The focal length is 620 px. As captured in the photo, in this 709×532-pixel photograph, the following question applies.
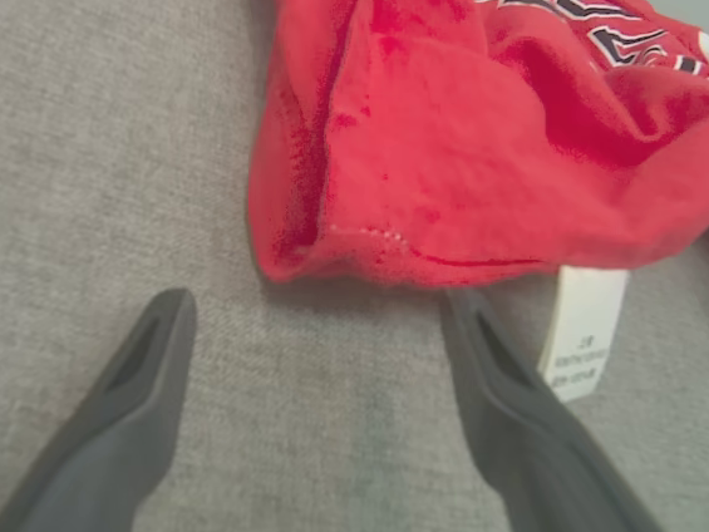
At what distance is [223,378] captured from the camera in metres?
0.108

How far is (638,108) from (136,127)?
0.148 m

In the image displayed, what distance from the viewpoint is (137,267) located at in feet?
0.355

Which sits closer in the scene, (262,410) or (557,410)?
(557,410)

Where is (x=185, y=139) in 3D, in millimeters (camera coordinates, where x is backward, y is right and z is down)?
(-127, -36, -26)

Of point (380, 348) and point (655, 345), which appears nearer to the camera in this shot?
point (380, 348)

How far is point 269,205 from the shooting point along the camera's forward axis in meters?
0.120

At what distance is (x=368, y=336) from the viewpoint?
0.424ft

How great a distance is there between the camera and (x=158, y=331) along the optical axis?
9.0cm

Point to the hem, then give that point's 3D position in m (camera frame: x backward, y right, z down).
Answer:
(380, 254), at (-0.105, 0.004, -0.002)

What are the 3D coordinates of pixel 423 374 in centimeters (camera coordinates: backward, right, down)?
(-13.3, 1.4, 2.3)

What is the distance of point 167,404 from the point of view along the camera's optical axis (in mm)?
83

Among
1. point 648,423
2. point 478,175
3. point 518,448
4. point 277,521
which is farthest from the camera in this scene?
point 648,423

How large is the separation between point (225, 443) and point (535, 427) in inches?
2.05

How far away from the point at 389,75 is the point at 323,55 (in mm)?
16

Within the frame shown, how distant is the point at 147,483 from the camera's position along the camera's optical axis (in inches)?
3.14

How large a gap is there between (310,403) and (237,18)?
4.04 inches

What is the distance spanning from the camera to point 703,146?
0.543 feet
